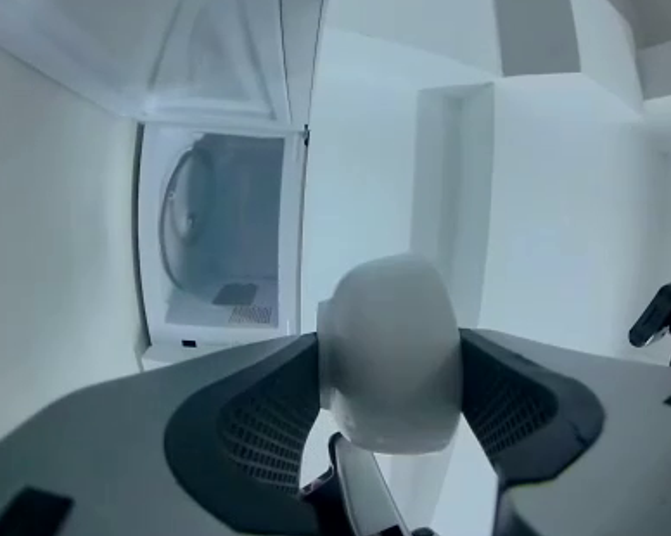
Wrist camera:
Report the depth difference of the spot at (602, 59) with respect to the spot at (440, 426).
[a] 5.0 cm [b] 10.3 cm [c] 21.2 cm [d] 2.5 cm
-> c
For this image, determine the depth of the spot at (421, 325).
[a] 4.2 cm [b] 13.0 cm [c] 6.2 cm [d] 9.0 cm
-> d
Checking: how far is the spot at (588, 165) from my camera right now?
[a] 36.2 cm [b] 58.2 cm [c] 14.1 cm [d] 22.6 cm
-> b
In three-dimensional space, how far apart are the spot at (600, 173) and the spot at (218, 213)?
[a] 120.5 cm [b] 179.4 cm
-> a
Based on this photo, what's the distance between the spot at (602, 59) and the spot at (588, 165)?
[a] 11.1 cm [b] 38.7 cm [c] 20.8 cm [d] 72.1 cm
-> b
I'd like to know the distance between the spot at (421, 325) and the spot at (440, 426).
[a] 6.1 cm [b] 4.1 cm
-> b
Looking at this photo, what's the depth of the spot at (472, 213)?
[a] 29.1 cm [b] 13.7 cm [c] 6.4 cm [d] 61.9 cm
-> d
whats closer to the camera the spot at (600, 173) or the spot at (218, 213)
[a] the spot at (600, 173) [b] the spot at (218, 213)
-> b
